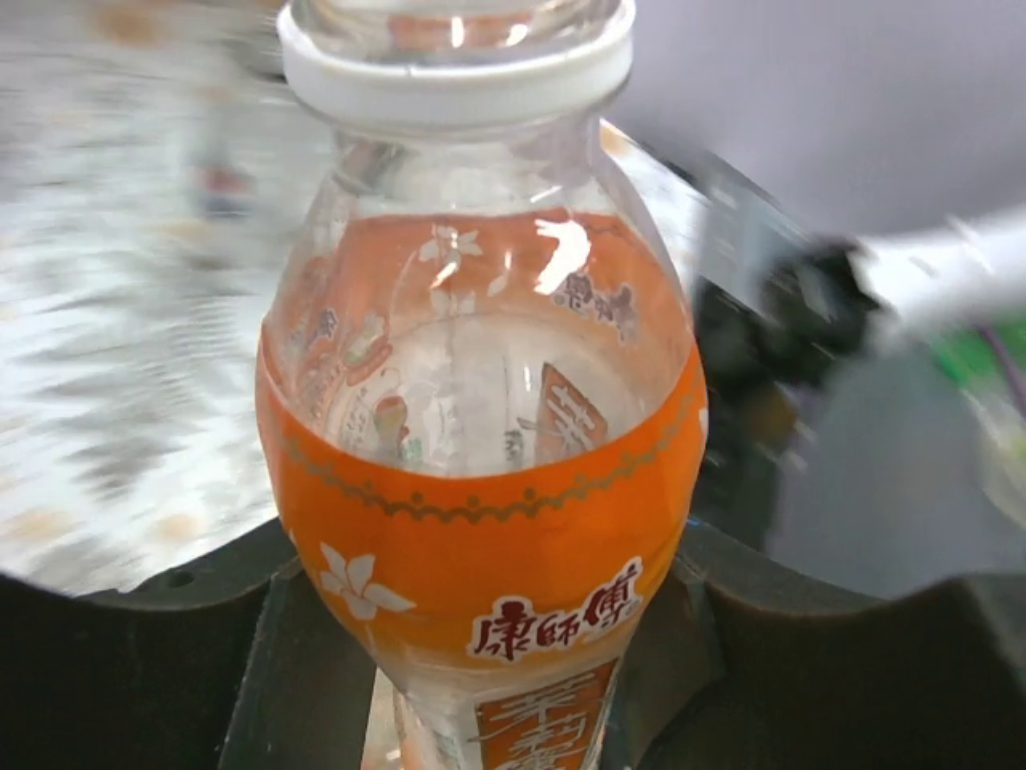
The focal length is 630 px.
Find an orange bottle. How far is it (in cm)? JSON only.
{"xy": [483, 389], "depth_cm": 6.4}
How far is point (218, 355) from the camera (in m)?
0.357
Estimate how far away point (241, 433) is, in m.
0.346
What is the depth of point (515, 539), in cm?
6.2
